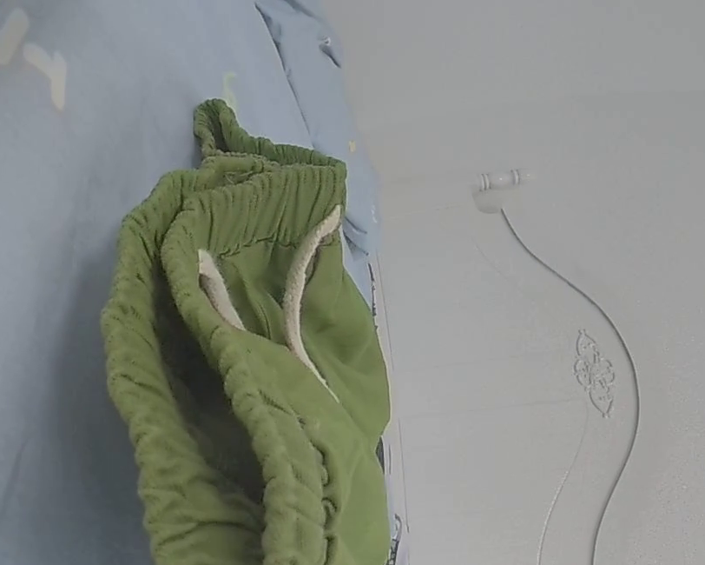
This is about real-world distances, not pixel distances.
The distance from point (388, 334) to point (403, 417) is twenty-four centimetres.
Point (403, 417) appears at a camera distance of one hundred ten centimetres.
Subtracting the depth of point (110, 135) from that of point (215, 164) gives three centimetres.
From where the picture was taken, point (546, 286) is about one hundred twenty-six centimetres away.
Checking point (415, 488) against point (273, 44), the one with less depth is point (273, 44).
